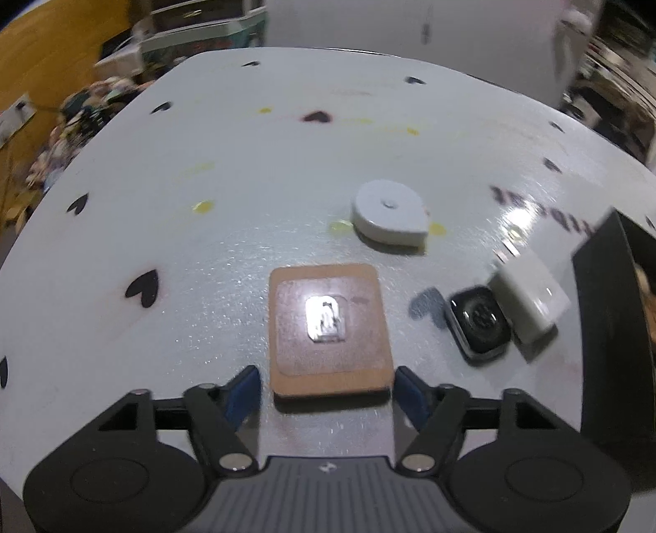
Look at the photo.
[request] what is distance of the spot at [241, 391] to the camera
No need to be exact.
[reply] 11 centimeters or so.
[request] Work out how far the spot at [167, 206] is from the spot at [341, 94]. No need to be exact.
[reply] ~24 centimeters
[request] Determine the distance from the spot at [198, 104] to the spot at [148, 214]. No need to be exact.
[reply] roughly 19 centimeters
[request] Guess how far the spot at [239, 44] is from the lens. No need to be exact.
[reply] Depth: 72 centimeters.
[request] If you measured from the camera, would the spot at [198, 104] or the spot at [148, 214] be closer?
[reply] The spot at [148, 214], it seems.
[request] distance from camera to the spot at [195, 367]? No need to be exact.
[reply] Looks like 16 centimeters.
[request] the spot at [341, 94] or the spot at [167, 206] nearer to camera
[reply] The spot at [167, 206] is nearer.
